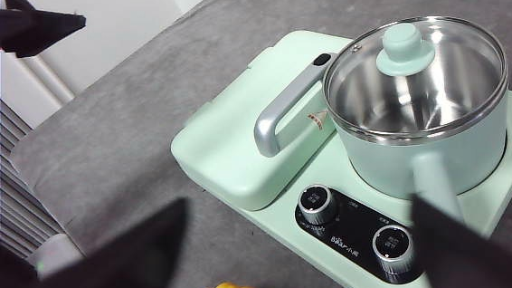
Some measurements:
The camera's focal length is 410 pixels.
Question: Depth of the mint-green knob from the viewer? No need to be exact.
Answer: about 0.33 meters

Question: Depth of the lid from the viewer? No need to be exact.
Answer: about 0.35 meters

Question: Is the lid leftwards compared to the claw? True or false?
Answer: false

Question: Is the closest approach of the TCP's axis to the mint-green knob within 0.04 meters? True or false?
Answer: false

